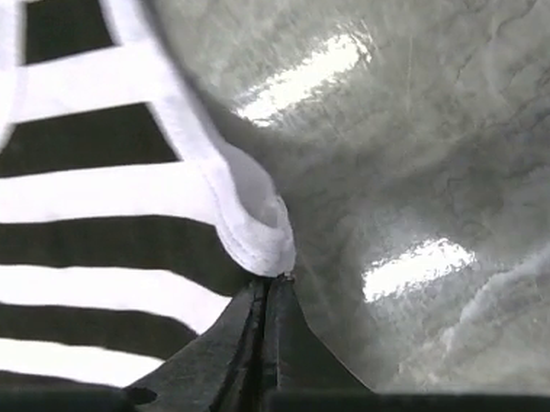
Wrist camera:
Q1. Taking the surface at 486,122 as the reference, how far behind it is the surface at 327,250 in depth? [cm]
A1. 3.3 centimeters

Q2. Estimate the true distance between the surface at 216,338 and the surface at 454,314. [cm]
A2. 9.5 centimeters

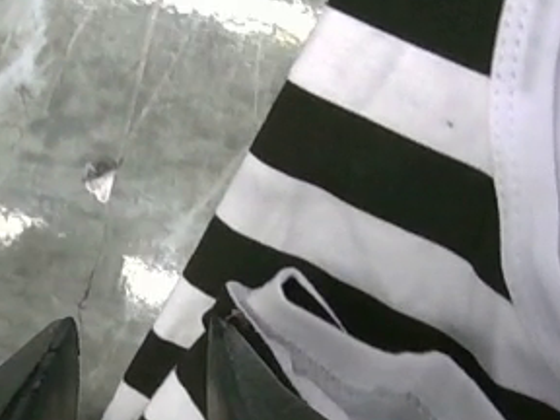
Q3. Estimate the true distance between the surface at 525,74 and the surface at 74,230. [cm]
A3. 12.4 centimeters

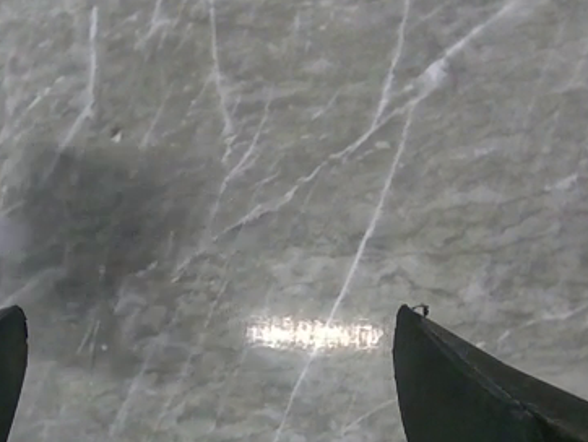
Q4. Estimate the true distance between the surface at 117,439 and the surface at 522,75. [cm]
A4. 34.0 centimeters

